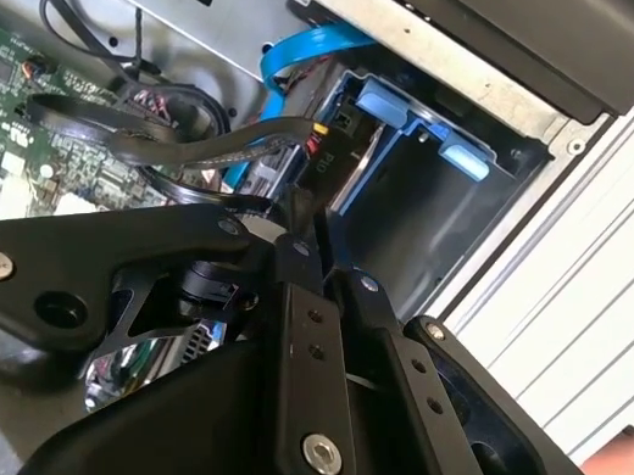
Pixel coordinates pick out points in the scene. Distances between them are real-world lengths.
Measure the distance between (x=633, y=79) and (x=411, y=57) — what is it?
0.204 feet

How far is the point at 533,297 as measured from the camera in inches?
13.96

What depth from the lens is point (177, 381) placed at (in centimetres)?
7.4

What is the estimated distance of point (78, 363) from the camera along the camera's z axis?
0.222ft

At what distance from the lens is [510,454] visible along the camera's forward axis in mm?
94

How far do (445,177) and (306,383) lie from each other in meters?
0.162

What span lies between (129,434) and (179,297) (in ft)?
0.159

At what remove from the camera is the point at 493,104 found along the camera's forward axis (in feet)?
0.471

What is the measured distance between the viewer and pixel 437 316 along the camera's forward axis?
6.96 inches

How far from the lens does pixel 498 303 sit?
1.173ft

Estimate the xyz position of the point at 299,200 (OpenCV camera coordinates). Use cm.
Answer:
(-0.6, -1.2, 15.3)

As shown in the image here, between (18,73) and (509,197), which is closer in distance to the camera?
(509,197)

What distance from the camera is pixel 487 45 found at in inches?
5.40

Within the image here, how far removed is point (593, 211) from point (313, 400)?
1.037 feet

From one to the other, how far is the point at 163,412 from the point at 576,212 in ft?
1.077

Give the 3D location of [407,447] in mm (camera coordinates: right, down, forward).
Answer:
(14, 34, 77)

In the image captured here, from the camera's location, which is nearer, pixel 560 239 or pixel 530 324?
pixel 560 239

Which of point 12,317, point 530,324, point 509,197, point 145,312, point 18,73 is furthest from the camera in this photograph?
point 530,324

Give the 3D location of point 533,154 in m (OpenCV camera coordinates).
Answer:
(0.068, -0.026, 0.156)

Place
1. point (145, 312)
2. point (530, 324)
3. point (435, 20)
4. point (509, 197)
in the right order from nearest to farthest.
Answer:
point (145, 312) < point (435, 20) < point (509, 197) < point (530, 324)

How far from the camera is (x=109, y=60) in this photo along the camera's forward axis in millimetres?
281

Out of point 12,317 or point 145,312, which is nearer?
point 12,317
